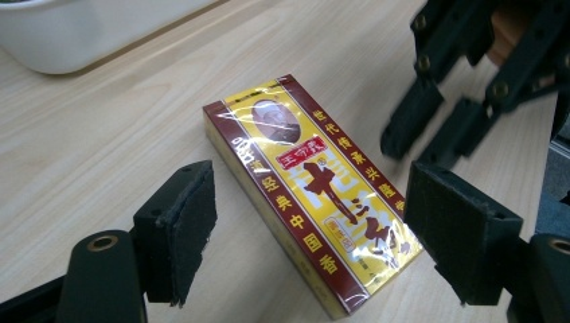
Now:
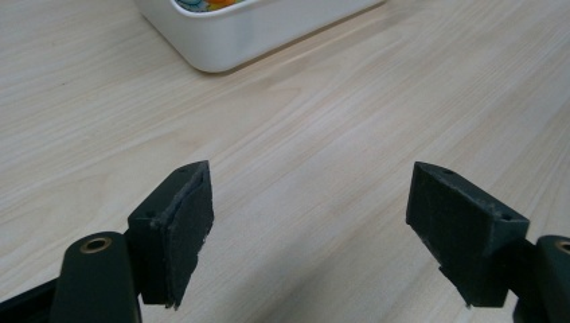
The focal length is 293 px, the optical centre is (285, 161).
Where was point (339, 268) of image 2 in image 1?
[216, 273]
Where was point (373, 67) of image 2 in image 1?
[249, 54]
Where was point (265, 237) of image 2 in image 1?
hidden
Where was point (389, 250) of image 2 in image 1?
[267, 244]
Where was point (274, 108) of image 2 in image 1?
[141, 109]
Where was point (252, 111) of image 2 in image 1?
[113, 115]
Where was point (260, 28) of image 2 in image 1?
[107, 19]
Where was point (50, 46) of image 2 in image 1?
out of view
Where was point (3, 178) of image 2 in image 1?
out of view
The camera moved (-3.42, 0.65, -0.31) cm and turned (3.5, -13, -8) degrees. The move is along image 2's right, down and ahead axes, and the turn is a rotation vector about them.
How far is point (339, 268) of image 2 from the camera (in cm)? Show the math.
Match in image 1: (216, 273)
Lens distortion: small
Without the rotation = (216, 273) rotated by (-3.5, 13, 8) degrees = (267, 284)
Disparity in x = 267 - 339 = -72 px
Pixels from centre = 267 - 285 = -18 px
Depth = (focal length × move right - pixels from centre × move ahead) / disparity = (293 × (-3.42) - (-18) × (-0.31)) / (-72) = (-1002.06 - 5.58) / (-72) = -1007.64 / (-72) = 14.0 cm
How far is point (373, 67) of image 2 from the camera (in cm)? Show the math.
Match in image 1: (249, 54)
Lens distortion: small
Without the rotation = (249, 54) rotated by (-3.5, 13, 8) degrees = (329, 74)
Disparity in x = 329 - 373 = -44 px
Pixels from centre = 329 - 285 = 44 px
Depth = (focal length × move right - pixels from centre × move ahead) / disparity = (293 × (-3.42) - 44 × (-0.31)) / (-44) = (-1002.06 - (-13.64)) / (-44) = -988.42 / (-44) = 22.5 cm
